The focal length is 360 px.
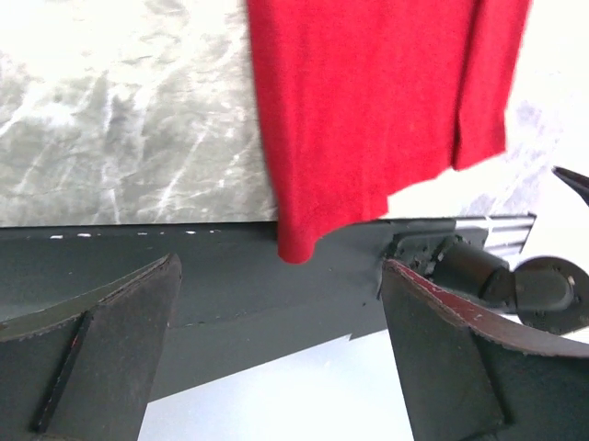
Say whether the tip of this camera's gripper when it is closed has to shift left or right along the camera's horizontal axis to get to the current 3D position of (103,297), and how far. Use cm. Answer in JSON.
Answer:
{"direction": "left", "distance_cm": 4.5}

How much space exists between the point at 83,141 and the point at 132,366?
3.91 inches

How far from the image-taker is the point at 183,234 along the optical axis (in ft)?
0.654

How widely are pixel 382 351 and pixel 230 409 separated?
198 mm

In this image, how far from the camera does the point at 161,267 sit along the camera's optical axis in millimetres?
130

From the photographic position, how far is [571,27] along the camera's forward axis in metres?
0.396

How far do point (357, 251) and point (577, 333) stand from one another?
184 mm

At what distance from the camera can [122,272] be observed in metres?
0.185

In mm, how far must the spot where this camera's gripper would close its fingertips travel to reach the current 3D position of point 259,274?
99

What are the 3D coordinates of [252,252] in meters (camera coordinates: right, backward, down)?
(-0.026, -0.234, 0.019)

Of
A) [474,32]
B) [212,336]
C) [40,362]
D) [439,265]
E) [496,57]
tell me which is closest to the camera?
[40,362]

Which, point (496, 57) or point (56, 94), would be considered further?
point (496, 57)

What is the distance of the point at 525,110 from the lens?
0.406 m

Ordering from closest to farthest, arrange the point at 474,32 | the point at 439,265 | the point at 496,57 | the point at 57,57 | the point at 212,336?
the point at 57,57, the point at 212,336, the point at 474,32, the point at 496,57, the point at 439,265

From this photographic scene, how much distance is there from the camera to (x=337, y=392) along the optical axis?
1.254ft

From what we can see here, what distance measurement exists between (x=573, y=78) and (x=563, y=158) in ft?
0.427

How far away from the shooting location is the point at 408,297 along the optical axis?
4.52 inches

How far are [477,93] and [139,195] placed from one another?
289 millimetres

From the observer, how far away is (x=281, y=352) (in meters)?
0.292

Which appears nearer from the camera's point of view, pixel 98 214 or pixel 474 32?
pixel 98 214

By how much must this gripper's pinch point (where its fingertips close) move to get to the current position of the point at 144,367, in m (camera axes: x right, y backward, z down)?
(-0.043, 0.033, 0.029)

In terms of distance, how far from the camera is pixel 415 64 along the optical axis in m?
0.258

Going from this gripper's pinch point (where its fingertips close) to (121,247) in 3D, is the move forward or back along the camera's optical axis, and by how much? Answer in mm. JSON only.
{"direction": "forward", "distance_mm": 31}

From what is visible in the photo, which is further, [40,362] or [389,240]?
[389,240]

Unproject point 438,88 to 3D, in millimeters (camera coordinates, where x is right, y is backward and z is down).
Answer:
(116, -286, -107)

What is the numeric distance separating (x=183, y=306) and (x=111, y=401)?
120 millimetres

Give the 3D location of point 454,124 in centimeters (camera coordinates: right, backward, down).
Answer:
(14.2, -31.6, -8.7)
